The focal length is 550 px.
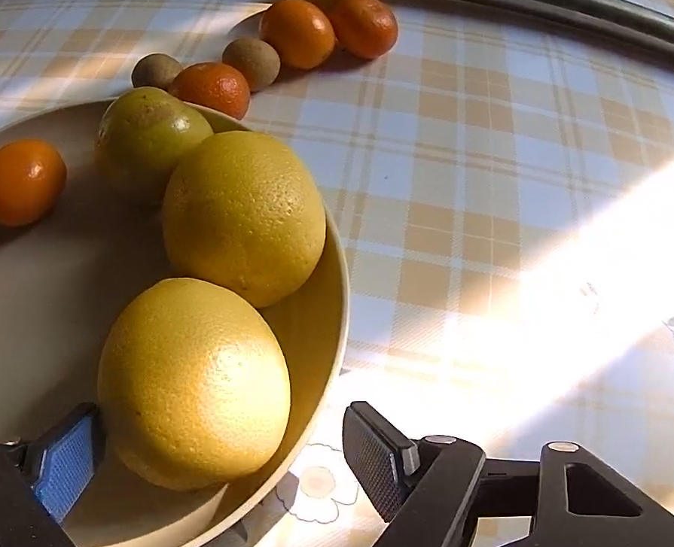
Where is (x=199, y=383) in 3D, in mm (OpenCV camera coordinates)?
(-30, 24, 119)

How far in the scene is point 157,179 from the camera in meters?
0.197

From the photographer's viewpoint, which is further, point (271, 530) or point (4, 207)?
point (4, 207)

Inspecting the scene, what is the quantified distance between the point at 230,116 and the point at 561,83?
0.629ft

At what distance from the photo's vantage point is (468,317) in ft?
0.691

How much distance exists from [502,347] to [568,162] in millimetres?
109

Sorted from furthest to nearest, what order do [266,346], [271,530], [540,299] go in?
[540,299], [271,530], [266,346]

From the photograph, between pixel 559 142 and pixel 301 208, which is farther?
pixel 559 142

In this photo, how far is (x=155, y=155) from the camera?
0.194 metres

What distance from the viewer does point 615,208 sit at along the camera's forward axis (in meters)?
0.245

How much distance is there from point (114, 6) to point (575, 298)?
1.041 ft

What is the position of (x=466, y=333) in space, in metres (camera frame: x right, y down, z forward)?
(0.049, 0.022, 0.207)

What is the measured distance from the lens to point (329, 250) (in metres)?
0.191

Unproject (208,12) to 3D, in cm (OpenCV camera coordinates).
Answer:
(-7.3, -16.0, 31.2)

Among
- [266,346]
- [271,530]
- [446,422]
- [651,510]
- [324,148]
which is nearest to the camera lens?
[651,510]

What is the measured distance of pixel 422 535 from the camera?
2.66 inches

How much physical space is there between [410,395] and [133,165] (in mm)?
129

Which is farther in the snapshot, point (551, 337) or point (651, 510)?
point (551, 337)

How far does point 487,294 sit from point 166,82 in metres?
0.173

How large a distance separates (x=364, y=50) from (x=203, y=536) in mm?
237

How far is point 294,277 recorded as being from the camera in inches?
6.94

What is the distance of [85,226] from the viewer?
215 mm

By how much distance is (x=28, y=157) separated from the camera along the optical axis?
0.658 feet
